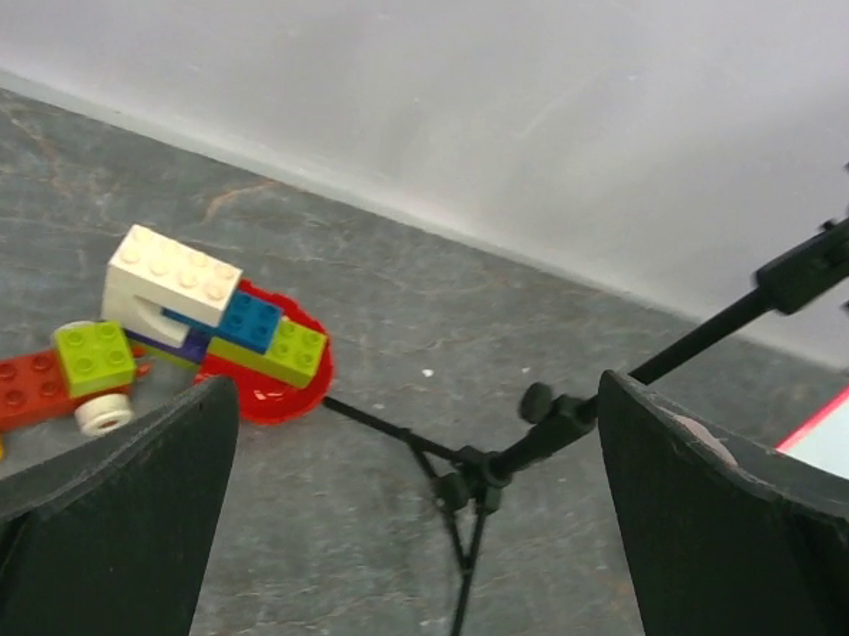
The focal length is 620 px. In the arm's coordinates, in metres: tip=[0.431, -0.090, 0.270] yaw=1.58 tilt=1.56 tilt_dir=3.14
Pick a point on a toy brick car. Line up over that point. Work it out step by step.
Toy brick car: pixel (15, 390)
Where the gripper would land: (211, 616)
Offset right in the picture ≈ -0.123 m
Offset up in the picture ≈ 0.088 m
Picture right, in the arm's axes = (cos(yaw), sin(yaw)) = (cos(1.58), sin(1.58)) = (-0.009, 1.000)
Picture up, in the arm's axes = (-sin(yaw), cos(yaw)) = (-1.000, -0.009)
Move = offset right · picture right + offset up · picture up = -0.123 · (-0.009, 1.000) + 0.088 · (-1.000, -0.009) = (-0.087, -0.124) m
Goal = tip + move = (0.431, -0.090) + (-0.087, -0.124) = (0.344, -0.214) m
Length of the move = √((-0.087)² + (-0.124)²) = 0.151 m
Lined up before moving (within 0.02 m)? 0.151 ≥ 0.02, so no
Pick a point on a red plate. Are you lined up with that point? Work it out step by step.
Red plate: pixel (268, 400)
Where the gripper would land: (211, 616)
Offset right in the picture ≈ 0.007 m
Offset up in the picture ≈ 0.119 m
Picture right, in the arm's axes = (cos(yaw), sin(yaw)) = (cos(1.58), sin(1.58)) = (-0.009, 1.000)
Picture up, in the arm's axes = (-sin(yaw), cos(yaw)) = (-1.000, -0.009)
Move = offset right · picture right + offset up · picture up = 0.007 · (-0.009, 1.000) + 0.119 · (-1.000, -0.009) = (-0.119, 0.006) m
Goal = tip + move = (0.431, -0.090) + (-0.119, 0.006) = (0.312, -0.084) m
Length of the move = √((-0.119)² + 0.006²) = 0.119 m
Lined up (within 0.02 m)? 0.119 ≥ 0.02, so no
